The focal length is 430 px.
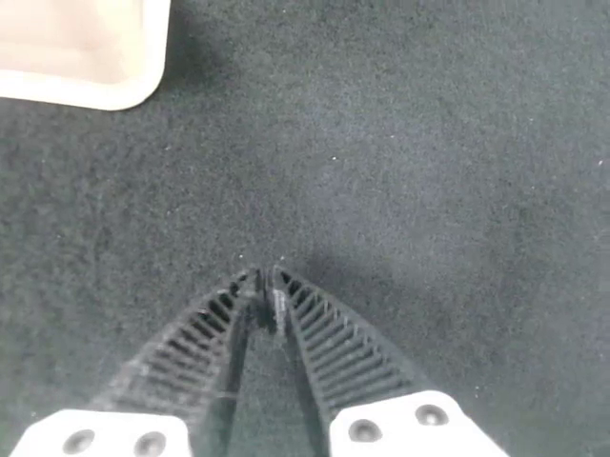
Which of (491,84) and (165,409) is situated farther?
(491,84)

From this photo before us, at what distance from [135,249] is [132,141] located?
39mm

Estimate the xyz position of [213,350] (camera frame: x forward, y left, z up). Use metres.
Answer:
(0.095, 0.019, -0.028)

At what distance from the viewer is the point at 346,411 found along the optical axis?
3.14 inches

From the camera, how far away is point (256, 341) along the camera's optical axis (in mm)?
152

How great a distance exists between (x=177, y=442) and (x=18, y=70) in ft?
0.435

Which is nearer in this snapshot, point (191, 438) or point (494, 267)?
point (191, 438)

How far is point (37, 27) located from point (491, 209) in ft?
0.545

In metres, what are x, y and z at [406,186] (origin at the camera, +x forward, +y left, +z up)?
(0.171, -0.042, 0.015)

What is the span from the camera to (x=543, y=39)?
0.624ft

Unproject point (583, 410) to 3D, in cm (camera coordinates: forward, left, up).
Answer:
(17.2, -11.3, -7.5)

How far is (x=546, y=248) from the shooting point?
17.8 centimetres

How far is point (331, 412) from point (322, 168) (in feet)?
0.330

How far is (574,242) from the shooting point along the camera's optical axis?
18.0 cm

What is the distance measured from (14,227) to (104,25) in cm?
7.4

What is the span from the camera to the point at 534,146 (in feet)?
0.599

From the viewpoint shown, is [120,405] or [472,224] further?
[472,224]

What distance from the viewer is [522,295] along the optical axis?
0.569 ft

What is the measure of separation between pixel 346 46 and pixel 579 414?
174 millimetres

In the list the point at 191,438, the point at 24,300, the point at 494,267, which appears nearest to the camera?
the point at 191,438

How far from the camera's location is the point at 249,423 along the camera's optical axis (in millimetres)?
150

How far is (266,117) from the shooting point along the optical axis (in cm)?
16.4

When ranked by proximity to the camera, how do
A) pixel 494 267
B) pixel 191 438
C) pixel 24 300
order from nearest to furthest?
pixel 191 438 → pixel 24 300 → pixel 494 267
